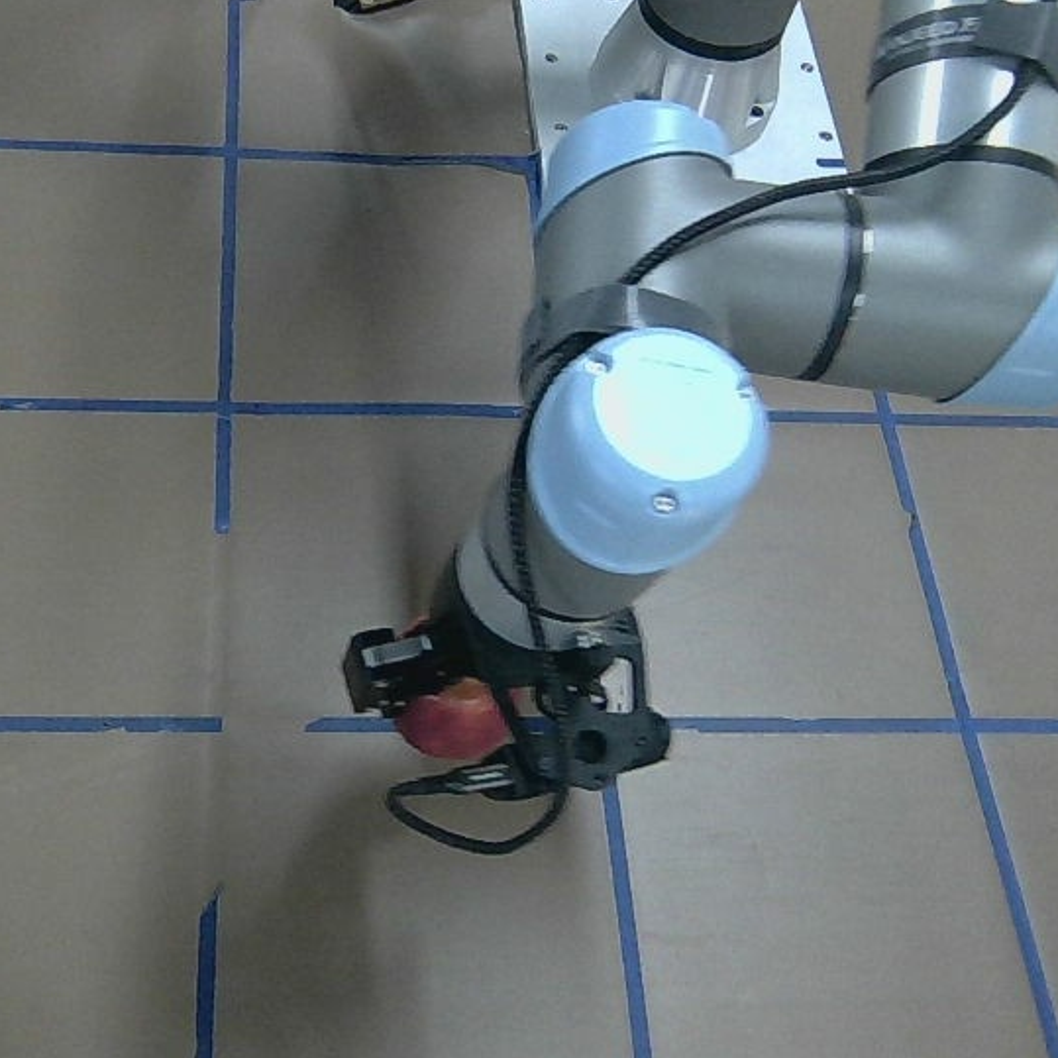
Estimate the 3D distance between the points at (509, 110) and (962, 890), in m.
0.682
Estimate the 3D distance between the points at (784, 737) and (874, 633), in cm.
10.2
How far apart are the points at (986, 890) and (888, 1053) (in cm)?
12.5
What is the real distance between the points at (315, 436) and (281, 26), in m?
0.417
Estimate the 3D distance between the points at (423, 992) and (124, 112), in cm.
71.9
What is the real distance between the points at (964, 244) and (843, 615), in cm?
44.4
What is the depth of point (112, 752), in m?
0.840
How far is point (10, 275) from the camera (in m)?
1.026
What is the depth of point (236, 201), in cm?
106.4
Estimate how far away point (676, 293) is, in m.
0.507
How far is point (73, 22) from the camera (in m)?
1.160
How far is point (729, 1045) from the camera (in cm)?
77.4
